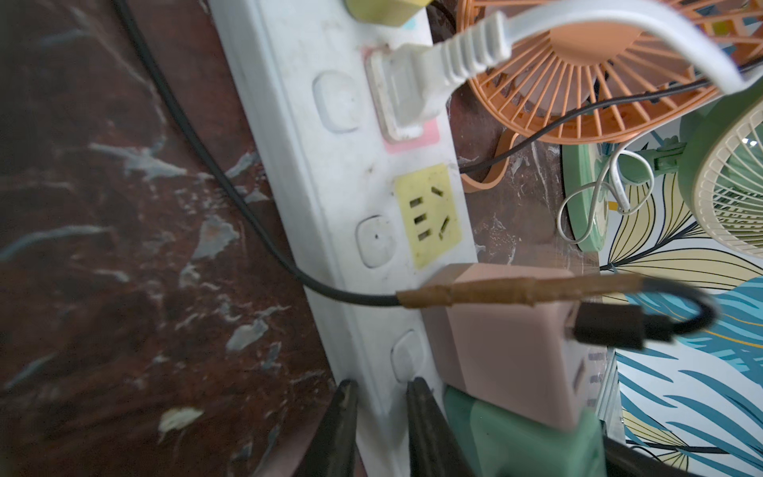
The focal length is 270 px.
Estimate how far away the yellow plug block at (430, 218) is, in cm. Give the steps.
Actual span: about 3.3 cm
Edge pixels: (418, 171), (440, 254)
Span in pixels = sqrt((440 - 418)^2 + (254 - 171)^2) = 86 px
Depth = focal length * actual span / span in pixels = 270 * 3.3 / 86 = 10.4 cm
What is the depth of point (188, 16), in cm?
8.3
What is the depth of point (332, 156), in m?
0.082
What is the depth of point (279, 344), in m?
0.097
